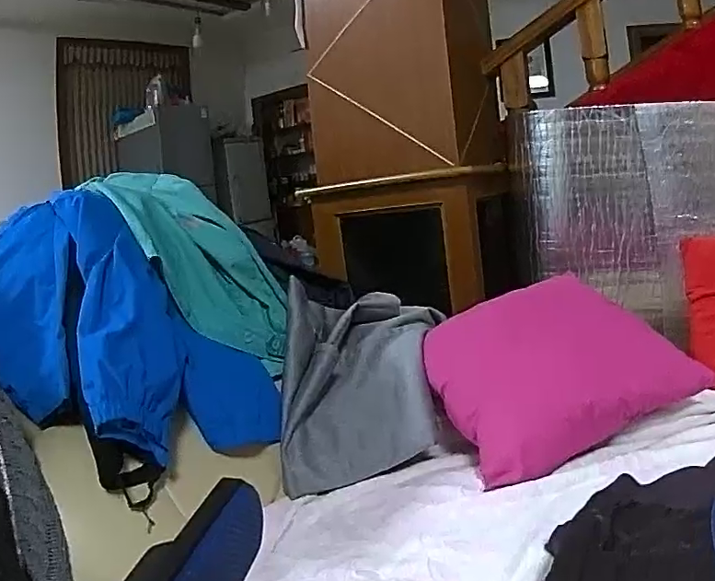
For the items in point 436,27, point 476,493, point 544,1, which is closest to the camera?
point 476,493

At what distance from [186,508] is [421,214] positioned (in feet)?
2.763

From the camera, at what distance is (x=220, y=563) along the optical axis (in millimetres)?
101

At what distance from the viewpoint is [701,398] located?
853 millimetres

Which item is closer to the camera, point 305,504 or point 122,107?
point 305,504

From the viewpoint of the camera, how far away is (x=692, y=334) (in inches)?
41.08

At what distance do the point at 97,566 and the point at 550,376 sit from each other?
0.702m

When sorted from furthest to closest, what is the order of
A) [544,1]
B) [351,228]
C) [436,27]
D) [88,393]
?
[544,1], [351,228], [436,27], [88,393]

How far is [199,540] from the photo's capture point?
97 mm

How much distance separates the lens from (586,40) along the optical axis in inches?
49.12

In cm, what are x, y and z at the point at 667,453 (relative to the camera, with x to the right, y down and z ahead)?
(45.7, 24.6, 72.6)

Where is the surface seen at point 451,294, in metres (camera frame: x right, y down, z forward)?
(0.219, 0.009, 1.308)

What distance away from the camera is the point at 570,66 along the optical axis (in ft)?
13.636

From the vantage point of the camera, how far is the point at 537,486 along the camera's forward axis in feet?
2.389

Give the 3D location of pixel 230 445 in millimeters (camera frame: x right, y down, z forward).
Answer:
(-194, 222, 799)

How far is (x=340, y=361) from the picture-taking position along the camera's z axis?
1.041 m

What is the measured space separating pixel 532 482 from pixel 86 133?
16.161 ft

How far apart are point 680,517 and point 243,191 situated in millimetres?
5178

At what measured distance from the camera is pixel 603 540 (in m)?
0.517

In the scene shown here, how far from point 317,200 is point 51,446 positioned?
92.5 cm

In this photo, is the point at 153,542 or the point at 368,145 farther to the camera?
the point at 368,145

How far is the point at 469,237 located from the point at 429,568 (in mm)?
799

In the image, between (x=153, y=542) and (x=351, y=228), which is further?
(x=351, y=228)
